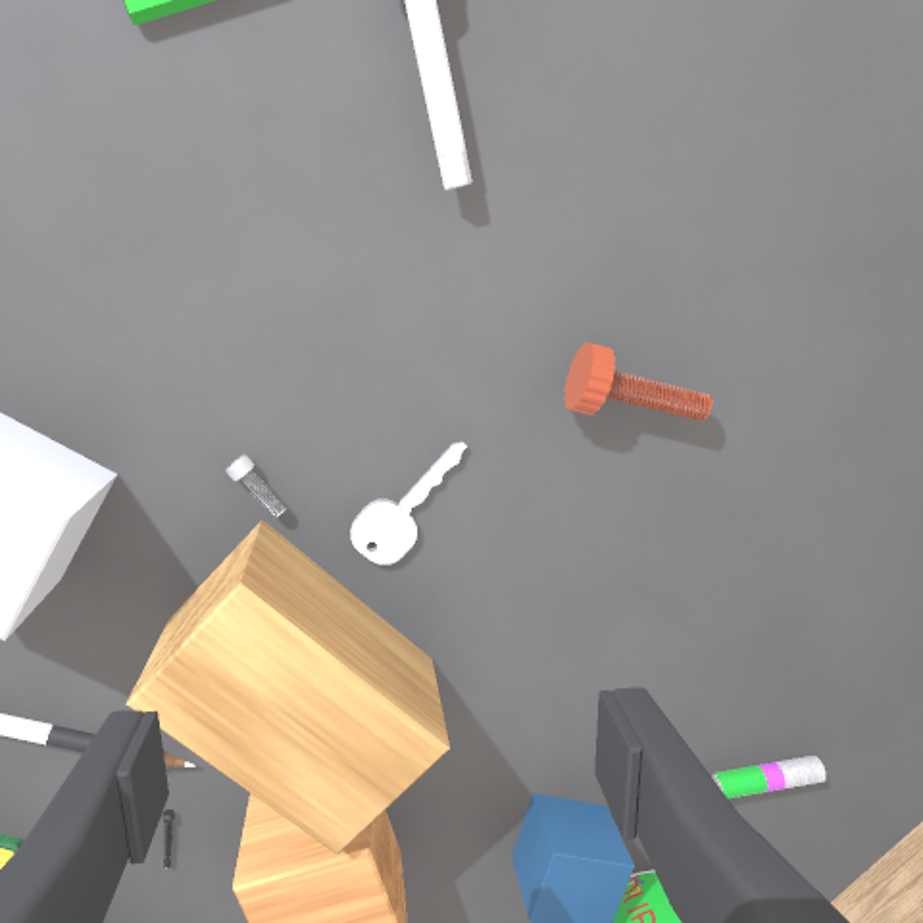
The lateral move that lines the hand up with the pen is 133 millimeters to the left.
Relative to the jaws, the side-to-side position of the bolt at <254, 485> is 43 millimeters to the left.
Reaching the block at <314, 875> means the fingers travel 22 millimeters to the left, 131 millimeters down and 103 millimeters forward.
